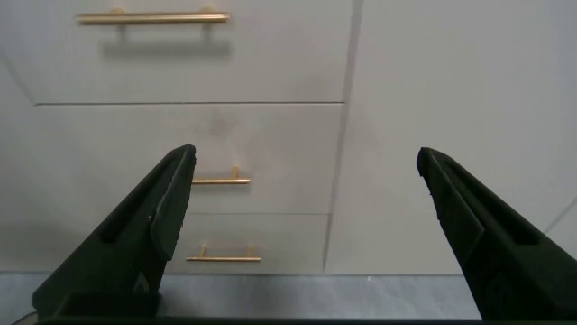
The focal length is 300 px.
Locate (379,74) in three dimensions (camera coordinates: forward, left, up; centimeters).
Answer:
(37.2, -11.8, 10.9)

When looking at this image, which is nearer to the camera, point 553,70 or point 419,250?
point 553,70

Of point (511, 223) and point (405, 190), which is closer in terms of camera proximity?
point (511, 223)

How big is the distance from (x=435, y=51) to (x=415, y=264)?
538 mm

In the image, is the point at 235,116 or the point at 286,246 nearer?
the point at 235,116

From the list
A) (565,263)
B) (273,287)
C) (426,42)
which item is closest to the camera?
(565,263)

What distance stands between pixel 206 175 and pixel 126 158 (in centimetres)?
12.3

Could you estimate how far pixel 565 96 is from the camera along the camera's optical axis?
40.5 cm

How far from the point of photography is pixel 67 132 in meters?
0.421

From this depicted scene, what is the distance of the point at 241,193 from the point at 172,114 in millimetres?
187

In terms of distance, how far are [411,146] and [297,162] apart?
179mm

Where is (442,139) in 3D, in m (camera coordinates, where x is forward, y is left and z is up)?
(0.452, -0.240, 0.032)

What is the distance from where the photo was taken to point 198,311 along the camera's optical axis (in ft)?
2.296

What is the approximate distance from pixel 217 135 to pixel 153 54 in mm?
135

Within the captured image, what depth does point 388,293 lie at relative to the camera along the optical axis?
70.0cm

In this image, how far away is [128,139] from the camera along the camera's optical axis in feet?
1.415

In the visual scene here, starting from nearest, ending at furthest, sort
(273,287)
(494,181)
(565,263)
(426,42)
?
(565,263) → (426,42) → (494,181) → (273,287)

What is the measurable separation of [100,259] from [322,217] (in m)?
0.532

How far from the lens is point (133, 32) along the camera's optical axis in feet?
1.074

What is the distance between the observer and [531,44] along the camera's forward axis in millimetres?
351

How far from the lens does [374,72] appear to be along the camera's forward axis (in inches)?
14.57

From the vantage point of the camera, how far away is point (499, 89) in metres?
0.393

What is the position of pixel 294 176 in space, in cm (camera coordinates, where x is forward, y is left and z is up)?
(49.7, -1.4, -2.7)
